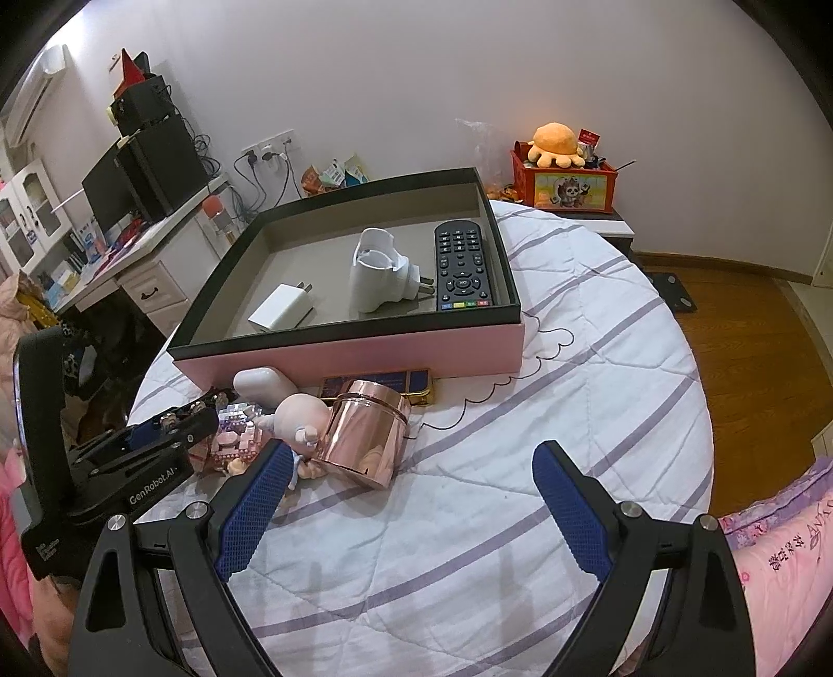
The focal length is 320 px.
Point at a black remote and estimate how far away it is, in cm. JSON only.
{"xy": [461, 259], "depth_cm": 26.6}
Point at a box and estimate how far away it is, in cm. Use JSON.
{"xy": [553, 189], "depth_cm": 83.6}
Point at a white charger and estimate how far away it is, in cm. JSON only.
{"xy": [287, 304], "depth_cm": 26.6}
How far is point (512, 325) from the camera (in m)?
0.176
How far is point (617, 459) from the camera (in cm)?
15.3
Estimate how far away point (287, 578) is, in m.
0.148
